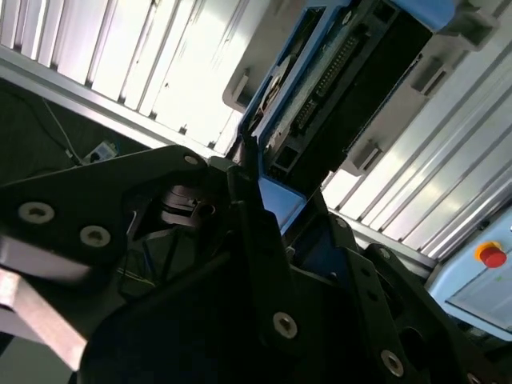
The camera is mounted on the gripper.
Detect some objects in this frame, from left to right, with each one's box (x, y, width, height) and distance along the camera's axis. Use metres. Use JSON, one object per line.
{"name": "white power adapter", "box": [83, 141, 35, 24], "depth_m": 1.300}
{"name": "blue control panel", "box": [429, 209, 83, 133], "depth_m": 0.498}

